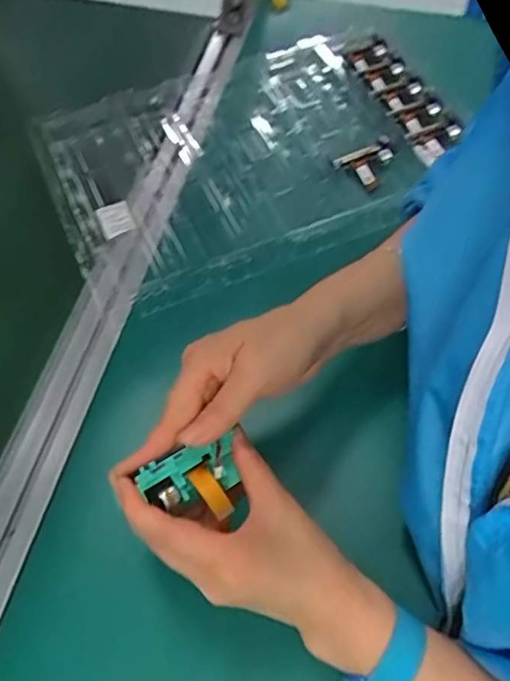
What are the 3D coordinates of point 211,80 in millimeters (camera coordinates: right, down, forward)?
(-52, -309, 704)

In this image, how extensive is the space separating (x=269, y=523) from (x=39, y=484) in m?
0.216

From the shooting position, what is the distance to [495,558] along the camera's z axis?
280 mm

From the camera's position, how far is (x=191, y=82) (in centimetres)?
70.4

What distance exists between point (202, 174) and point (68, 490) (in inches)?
13.64

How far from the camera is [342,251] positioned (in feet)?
1.871

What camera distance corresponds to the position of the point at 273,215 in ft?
1.890

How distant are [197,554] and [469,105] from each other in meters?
0.550

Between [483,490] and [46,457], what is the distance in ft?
1.097

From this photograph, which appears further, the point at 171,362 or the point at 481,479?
the point at 171,362

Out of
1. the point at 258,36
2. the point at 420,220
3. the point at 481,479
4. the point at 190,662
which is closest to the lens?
the point at 481,479

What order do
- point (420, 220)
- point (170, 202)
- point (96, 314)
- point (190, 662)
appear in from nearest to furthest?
point (420, 220)
point (190, 662)
point (96, 314)
point (170, 202)

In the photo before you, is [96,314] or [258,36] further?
[258,36]

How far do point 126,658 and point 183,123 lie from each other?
535 millimetres

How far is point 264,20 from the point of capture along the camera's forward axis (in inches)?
29.94

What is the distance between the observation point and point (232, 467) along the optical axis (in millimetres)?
369

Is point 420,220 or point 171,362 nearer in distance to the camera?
point 420,220

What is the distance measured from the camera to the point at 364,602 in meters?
0.340

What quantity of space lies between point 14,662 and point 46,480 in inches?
5.19

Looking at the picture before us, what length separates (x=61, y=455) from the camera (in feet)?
1.548

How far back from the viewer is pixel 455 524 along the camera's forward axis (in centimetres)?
31.7

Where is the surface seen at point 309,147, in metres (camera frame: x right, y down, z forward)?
(0.058, -0.205, 0.628)

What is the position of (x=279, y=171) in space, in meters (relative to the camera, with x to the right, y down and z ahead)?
(0.025, -0.176, 0.613)
